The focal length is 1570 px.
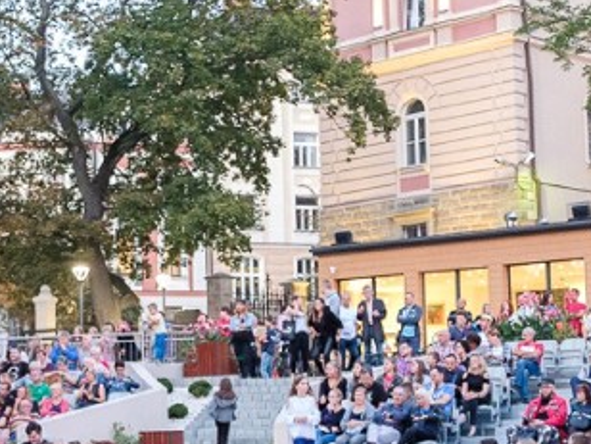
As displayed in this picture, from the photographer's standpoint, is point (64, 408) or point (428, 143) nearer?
point (64, 408)

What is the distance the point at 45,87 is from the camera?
36.8 m

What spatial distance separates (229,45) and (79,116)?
4.04m

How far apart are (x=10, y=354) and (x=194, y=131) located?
8755mm

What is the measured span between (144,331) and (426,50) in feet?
54.0

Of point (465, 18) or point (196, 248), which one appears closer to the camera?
point (196, 248)

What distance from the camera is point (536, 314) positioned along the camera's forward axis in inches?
1119

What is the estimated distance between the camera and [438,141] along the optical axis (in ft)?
147

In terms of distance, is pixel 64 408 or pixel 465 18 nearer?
pixel 64 408

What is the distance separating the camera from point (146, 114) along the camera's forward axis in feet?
116

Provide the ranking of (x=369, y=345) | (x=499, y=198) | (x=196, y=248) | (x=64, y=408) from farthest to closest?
(x=499, y=198), (x=196, y=248), (x=369, y=345), (x=64, y=408)

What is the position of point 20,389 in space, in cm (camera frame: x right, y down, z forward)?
(-439, 266, 2476)

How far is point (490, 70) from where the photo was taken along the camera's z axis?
43.5 metres

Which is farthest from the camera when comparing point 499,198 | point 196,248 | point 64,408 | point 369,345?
point 499,198

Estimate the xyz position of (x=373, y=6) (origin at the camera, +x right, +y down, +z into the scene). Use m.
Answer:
(2.23, -6.23, 46.64)

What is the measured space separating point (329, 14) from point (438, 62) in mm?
5878

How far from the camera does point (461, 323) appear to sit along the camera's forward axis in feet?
88.8

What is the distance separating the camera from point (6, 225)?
36645mm

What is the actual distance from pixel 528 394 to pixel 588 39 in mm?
15281

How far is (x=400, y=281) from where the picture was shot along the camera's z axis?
1514 inches

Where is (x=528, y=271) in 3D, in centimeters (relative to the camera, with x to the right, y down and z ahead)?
(523, 114, 3607)

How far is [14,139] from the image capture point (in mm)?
38154

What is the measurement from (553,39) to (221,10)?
299 inches
